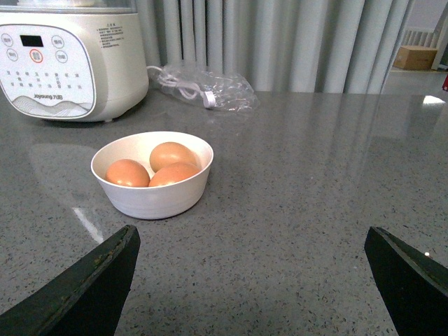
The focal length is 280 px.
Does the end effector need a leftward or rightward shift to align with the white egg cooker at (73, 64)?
Left.

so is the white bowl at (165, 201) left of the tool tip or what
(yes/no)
Yes.

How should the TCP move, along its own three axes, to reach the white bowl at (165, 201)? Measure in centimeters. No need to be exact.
6 cm left, 7 cm down and 12 cm forward.

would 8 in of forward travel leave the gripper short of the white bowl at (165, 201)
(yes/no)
No.

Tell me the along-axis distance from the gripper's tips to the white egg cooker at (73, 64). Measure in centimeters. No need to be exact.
34 cm.

